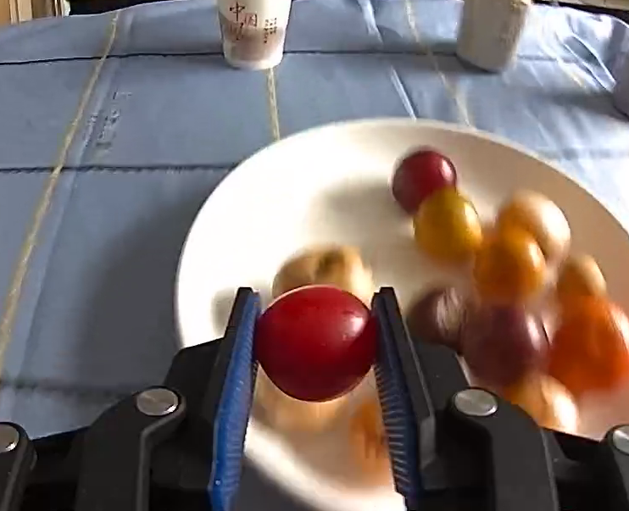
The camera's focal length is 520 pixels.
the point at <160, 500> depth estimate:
2.8 inches
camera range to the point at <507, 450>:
2.8 inches
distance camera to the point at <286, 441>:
8.0 inches
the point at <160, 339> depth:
10.0 inches
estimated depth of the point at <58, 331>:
9.8 inches
